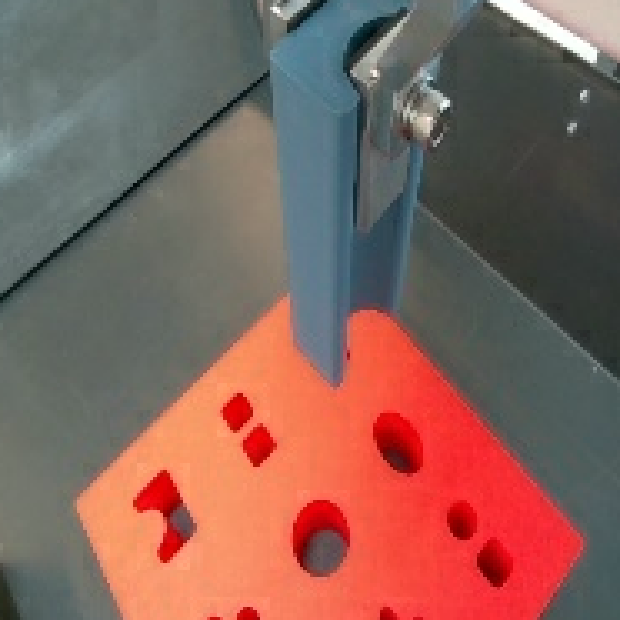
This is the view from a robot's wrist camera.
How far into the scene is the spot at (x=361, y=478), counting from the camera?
Approximately 13.4 in.
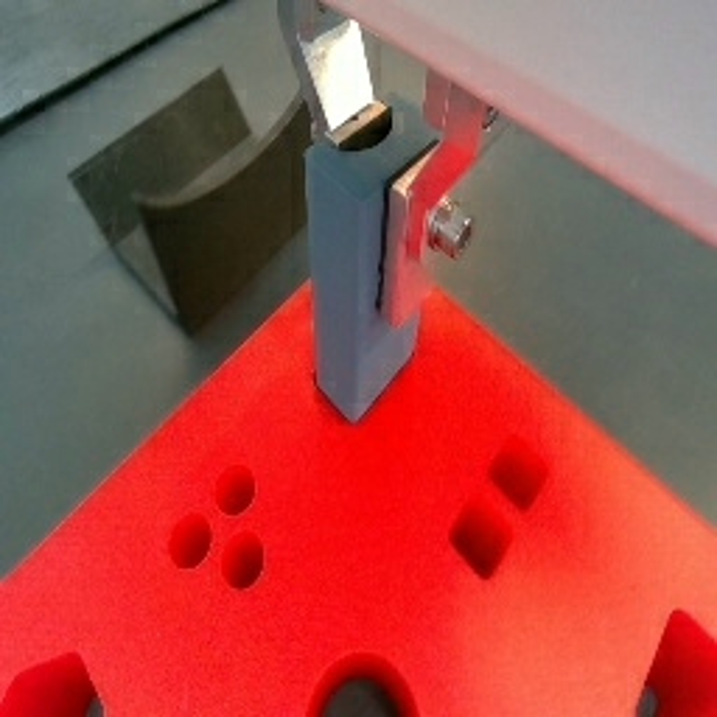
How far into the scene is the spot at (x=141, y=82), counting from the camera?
Approximately 14.6 in.
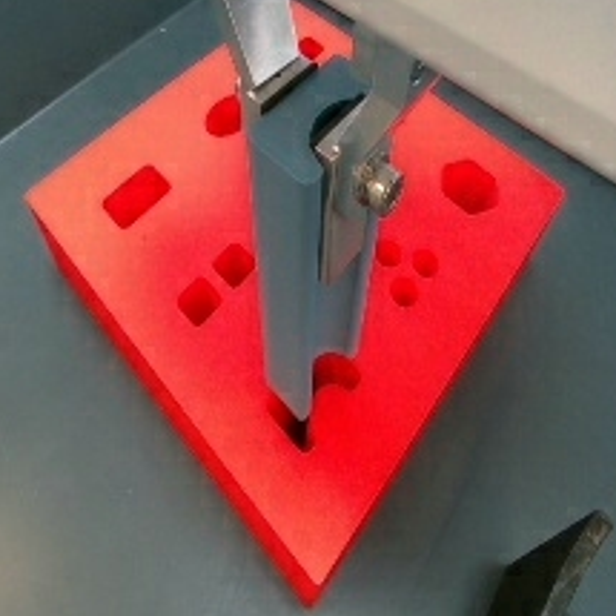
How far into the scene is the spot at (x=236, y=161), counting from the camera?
Approximately 10.6 in.
